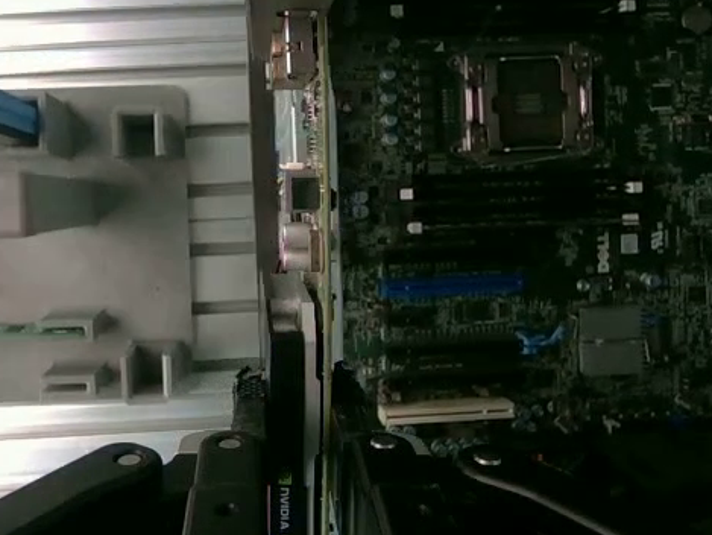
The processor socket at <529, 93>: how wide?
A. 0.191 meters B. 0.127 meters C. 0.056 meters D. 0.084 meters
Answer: D.
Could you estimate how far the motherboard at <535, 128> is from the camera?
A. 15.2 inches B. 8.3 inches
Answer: A.
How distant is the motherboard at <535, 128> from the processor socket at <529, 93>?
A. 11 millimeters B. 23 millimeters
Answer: B.
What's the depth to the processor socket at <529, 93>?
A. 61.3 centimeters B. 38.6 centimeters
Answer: B.
